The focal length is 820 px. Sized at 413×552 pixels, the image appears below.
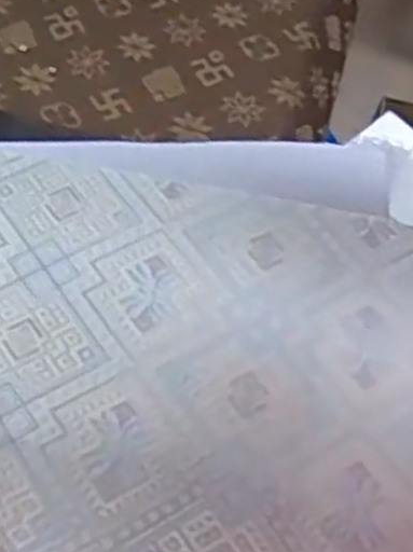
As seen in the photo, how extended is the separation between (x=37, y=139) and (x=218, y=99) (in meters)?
0.11

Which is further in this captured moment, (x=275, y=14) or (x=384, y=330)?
(x=275, y=14)

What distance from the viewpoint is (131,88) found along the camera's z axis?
1.488ft

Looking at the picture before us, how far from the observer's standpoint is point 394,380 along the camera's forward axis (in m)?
0.38

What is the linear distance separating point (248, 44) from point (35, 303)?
21.1cm

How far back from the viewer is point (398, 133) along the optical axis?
36.78 inches

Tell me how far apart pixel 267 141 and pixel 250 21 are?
0.10 m

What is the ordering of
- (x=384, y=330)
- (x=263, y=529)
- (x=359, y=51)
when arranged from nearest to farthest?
(x=263, y=529) → (x=384, y=330) → (x=359, y=51)

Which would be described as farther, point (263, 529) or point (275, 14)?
point (275, 14)

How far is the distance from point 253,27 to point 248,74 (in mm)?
38

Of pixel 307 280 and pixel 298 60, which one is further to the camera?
pixel 298 60

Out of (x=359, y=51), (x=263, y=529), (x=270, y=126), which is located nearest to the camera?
(x=263, y=529)

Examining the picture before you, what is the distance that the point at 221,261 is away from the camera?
39.3 centimetres

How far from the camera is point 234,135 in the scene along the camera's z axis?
0.45 metres

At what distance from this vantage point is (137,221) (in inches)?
15.61

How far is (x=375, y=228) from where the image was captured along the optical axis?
416mm

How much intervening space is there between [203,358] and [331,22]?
255 mm

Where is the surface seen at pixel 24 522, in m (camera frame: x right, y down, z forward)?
(-0.071, 0.095, 0.327)

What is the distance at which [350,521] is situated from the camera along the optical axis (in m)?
0.35

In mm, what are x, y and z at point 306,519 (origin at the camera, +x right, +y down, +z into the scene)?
(40, 98, 348)

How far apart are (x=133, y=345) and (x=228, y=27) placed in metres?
0.22

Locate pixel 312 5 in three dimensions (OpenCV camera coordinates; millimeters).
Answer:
(66, -167, 499)

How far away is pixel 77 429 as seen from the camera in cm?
34.8
